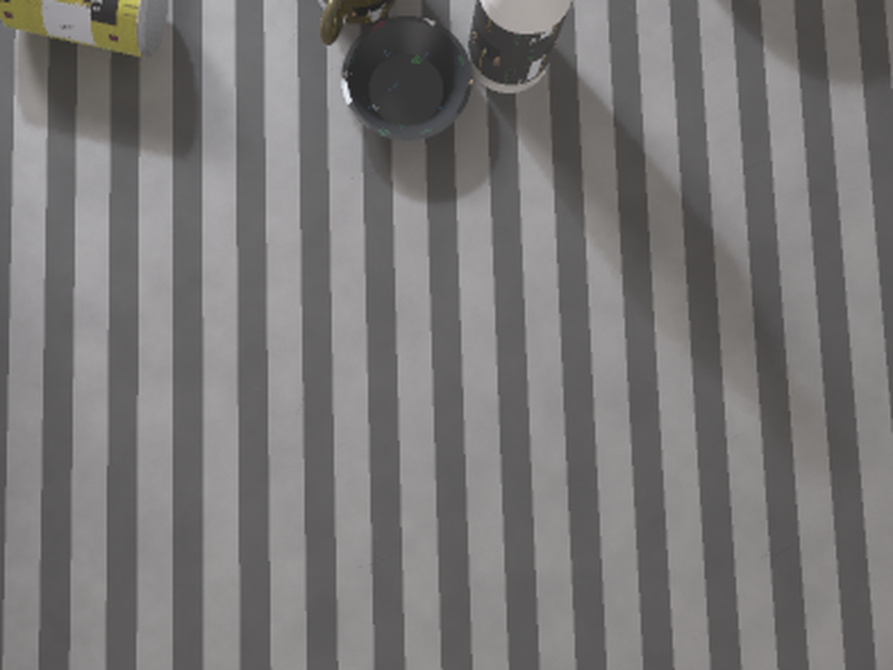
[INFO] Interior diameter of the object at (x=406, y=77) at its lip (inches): 3.7 inches
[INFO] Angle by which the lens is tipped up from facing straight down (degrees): 12°
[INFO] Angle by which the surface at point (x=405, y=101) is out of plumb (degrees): 90°
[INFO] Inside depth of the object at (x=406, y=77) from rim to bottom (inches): 0.9 inches
